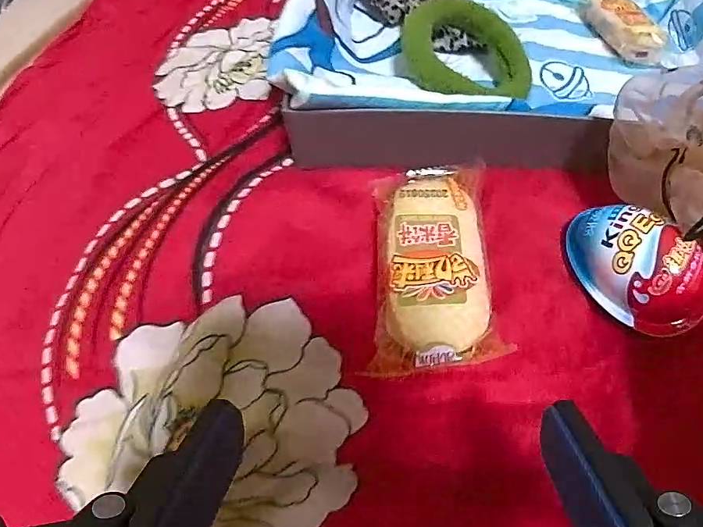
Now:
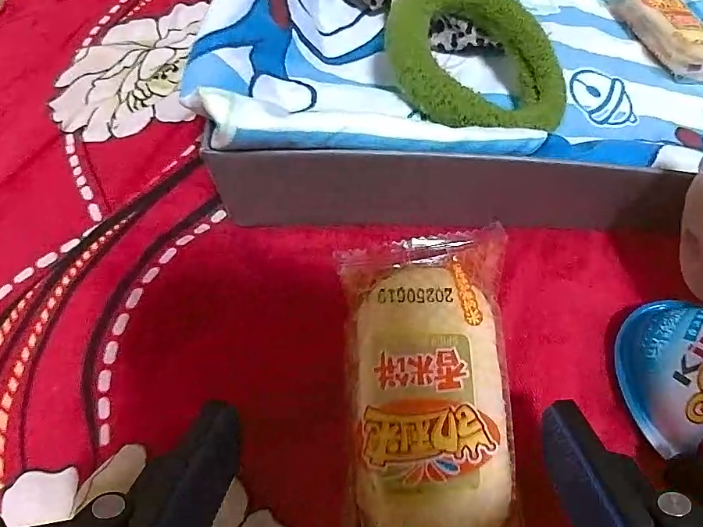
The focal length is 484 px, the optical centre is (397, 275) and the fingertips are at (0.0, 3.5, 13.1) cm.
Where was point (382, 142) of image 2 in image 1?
[400, 103]
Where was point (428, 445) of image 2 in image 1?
[433, 276]
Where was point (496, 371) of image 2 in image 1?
[477, 236]
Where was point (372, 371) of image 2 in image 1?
[396, 235]
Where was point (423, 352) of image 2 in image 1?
[428, 224]
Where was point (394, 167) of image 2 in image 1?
[408, 119]
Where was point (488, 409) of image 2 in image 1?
[471, 257]
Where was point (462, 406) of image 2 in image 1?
[454, 254]
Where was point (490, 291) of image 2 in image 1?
[473, 195]
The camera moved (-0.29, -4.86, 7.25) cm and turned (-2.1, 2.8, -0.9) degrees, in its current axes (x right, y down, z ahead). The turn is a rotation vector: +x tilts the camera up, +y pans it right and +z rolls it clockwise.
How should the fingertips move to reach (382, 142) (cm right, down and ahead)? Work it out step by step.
Same point in image 1: (400, 103)
Lens distortion: too large to triangulate
Depth: about 13.7 cm
Right of the camera = (x - centre x) * depth / focal length = (382 - 397) * 13.7 / 484 = -0.4 cm
Down from the camera = (y - centre y) * depth / focal length = (142 - 275) * 13.7 / 484 = -3.8 cm
From the fingertips = (right, down, depth) - fingertips = (-0.4, -3.8, 13.7) - (0.0, 3.5, 13.1) = (-0.4, -7.3, 0.6) cm
Would the fingertips close on that exact spot? no
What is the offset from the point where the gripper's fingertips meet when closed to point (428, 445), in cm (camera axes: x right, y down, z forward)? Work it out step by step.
Same point in image 1: (433, 276)
Lens distortion: small
Without the rotation = (433, 276) rotated by (2.1, -2.8, 0.9) degrees = (409, 259)
Shift in y = 259 - 445 = -186 px
Pixels from centre = 259 - 275 = -16 px
Depth = (focal length * move down - pixels from centre * move ahead) / shift = (484 * (-4.86) - (-16) * 7.25) / (-186) = (-2352.24 - (-116)) / (-186) = -2236.24 / (-186) = 12.0 cm
Right of the camera: about 0.8 cm
Down from the camera: about 4.4 cm
From the fingertips = (right, down, depth) - fingertips = (0.8, 4.4, 12.0) - (0.0, 3.5, 13.1) = (0.8, 0.9, -1.1) cm
Would the fingertips close on that exact spot? yes
